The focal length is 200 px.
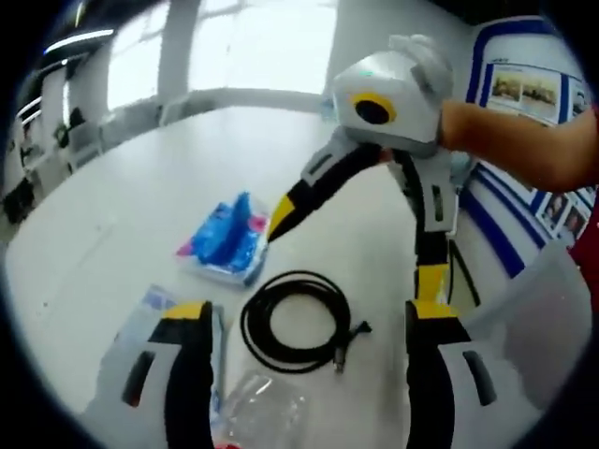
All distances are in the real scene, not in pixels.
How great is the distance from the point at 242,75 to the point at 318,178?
242.7cm

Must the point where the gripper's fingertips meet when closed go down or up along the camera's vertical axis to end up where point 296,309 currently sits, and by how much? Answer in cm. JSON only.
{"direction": "down", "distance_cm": 4.7}

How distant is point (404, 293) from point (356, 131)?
8.51 inches

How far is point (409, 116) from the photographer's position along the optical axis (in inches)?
3.78

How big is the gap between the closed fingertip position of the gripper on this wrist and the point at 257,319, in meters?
0.085

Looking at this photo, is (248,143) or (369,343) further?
(248,143)

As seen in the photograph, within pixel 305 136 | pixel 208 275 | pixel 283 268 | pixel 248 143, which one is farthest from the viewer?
pixel 305 136

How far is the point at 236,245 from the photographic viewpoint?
249mm

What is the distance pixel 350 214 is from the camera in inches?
14.39

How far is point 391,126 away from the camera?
0.366 ft

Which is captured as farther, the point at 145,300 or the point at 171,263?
the point at 171,263

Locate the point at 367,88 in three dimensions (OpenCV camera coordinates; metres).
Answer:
(0.035, -0.077, 0.094)

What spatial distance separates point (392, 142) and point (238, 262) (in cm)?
21.0

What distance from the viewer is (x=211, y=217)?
28.4 cm

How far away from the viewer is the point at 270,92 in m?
1.889

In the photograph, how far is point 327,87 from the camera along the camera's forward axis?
5.931 ft

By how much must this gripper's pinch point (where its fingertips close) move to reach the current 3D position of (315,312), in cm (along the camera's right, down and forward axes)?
(1.2, 5.2, 7.8)

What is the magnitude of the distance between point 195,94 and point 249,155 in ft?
7.834

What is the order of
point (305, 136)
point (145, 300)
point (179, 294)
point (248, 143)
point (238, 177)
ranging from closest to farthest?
point (145, 300)
point (179, 294)
point (238, 177)
point (248, 143)
point (305, 136)

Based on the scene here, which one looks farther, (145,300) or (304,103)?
(304,103)

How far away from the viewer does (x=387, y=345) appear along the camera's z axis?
175 millimetres

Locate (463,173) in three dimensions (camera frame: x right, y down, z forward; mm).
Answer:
(1402, -418, 1342)

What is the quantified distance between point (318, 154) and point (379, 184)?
37.7 cm

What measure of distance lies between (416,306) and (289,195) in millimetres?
138

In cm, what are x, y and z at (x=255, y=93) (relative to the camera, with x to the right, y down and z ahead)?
(-59.7, -146.8, 190.3)

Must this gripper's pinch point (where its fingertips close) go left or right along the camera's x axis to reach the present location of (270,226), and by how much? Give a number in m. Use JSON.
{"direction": "left", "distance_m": 0.032}

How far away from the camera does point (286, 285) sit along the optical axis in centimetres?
21.6
